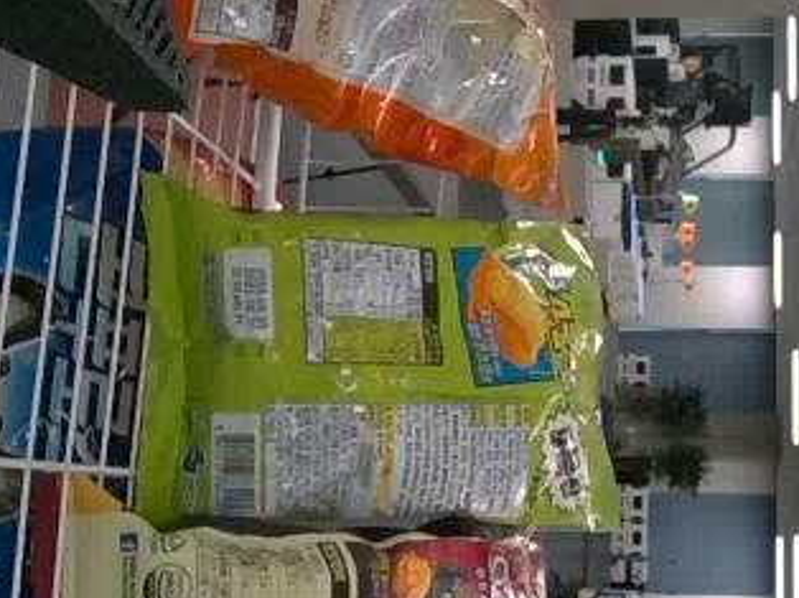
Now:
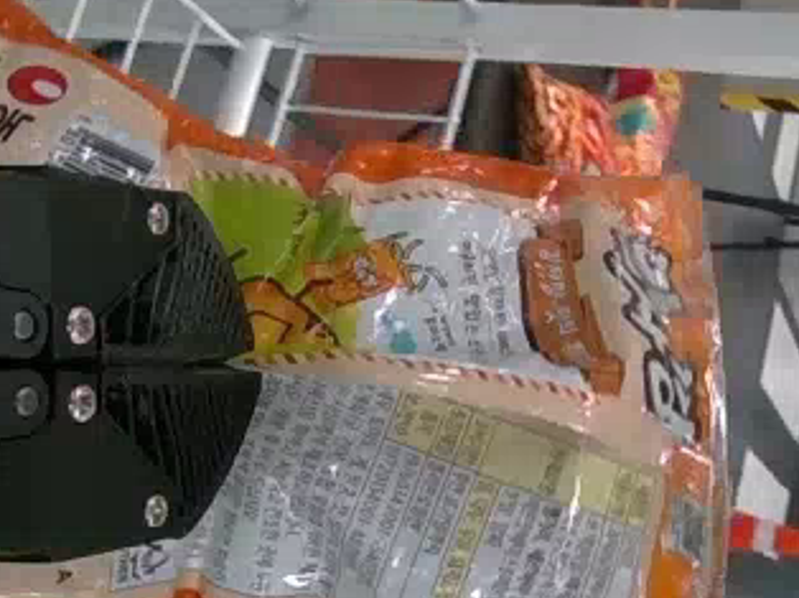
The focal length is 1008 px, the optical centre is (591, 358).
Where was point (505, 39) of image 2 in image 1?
out of view
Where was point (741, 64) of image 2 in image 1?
out of view
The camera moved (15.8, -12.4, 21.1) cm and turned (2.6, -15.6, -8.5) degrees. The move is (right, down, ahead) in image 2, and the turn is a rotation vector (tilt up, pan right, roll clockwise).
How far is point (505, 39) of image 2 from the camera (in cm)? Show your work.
Match in image 1: out of view, so can't triangulate
Depth by eye: about 35.0 cm
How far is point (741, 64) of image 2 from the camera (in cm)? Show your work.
Match in image 1: out of view, so can't triangulate
Depth by eye: about 32.4 cm
